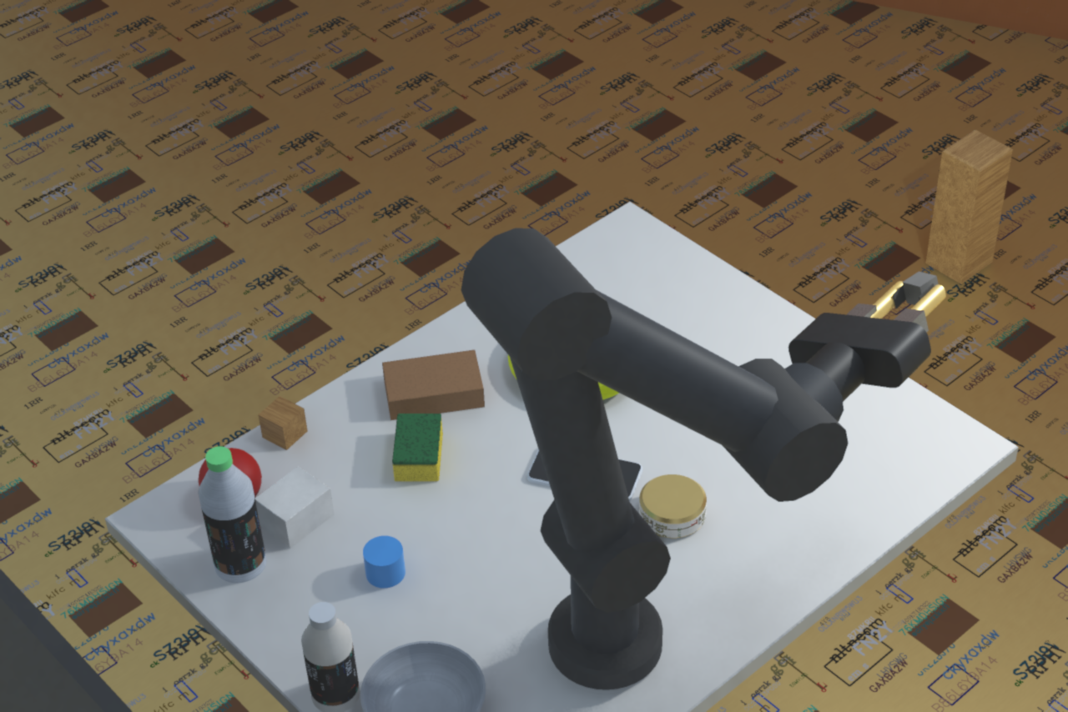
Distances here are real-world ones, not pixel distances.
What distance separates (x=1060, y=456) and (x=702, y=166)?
1.118 metres

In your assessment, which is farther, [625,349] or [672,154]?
[672,154]

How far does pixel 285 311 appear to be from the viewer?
3877mm

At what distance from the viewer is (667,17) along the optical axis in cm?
465.9

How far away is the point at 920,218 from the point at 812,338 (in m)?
2.113

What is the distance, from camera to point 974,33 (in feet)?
14.984

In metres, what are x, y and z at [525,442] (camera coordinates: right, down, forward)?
(-0.012, 0.115, 2.460)

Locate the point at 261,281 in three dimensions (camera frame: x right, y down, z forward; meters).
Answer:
(-0.582, -0.159, 3.951)

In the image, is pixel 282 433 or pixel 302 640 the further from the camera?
pixel 282 433

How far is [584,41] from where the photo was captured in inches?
180.81

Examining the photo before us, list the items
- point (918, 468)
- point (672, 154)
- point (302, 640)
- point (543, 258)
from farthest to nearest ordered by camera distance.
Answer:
point (672, 154) > point (918, 468) > point (302, 640) > point (543, 258)

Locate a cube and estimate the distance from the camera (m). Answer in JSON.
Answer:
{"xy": [283, 423], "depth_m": 2.439}

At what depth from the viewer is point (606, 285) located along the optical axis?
2690 millimetres

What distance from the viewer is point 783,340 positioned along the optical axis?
8.505ft

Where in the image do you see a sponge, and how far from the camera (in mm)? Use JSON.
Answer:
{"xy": [417, 447], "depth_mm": 2406}

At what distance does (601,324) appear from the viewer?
1768 mm

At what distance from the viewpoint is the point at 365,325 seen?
3837 mm

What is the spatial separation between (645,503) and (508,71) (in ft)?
7.737

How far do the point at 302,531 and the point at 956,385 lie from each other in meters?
1.742
